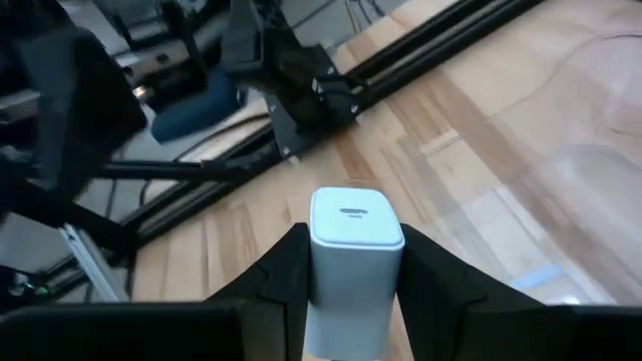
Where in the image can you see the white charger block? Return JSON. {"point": [353, 263]}
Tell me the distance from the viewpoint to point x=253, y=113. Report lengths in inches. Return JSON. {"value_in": 21.4}
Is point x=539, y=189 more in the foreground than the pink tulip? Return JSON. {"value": null}
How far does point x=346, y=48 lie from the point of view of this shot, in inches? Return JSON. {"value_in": 20.1}
